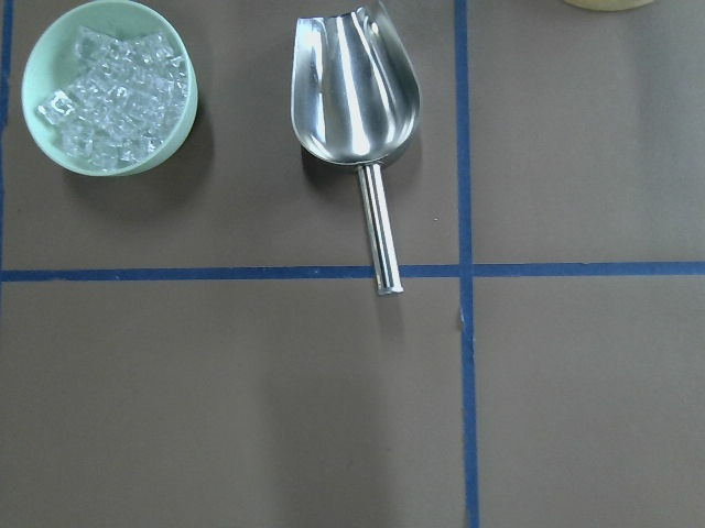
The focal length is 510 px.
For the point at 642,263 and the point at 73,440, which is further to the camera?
the point at 73,440

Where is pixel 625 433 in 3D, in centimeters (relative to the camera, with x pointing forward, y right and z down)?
(37.6, 20.0, 12.7)

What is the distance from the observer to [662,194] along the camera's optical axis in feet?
1.253

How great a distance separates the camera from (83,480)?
1.383ft

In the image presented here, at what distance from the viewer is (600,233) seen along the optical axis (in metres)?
0.385

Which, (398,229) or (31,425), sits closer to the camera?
(398,229)

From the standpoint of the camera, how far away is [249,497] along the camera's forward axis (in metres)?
0.405

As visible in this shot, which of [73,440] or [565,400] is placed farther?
[73,440]

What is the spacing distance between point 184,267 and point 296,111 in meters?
0.158

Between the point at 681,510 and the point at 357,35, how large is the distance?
429 mm

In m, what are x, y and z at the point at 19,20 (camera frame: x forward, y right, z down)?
(0.452, -0.299, -0.217)

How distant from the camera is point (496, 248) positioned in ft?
1.291

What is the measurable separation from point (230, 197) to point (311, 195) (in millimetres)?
67

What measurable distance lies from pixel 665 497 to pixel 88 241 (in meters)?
0.495

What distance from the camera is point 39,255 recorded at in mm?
437

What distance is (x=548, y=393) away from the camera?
0.383 meters

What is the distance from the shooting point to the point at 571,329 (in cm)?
38.4

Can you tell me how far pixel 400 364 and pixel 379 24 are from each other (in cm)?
26.3

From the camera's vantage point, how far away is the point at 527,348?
15.24 inches

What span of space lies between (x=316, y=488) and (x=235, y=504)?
68mm

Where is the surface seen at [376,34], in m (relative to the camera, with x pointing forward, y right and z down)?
(0.391, 0.017, -0.175)
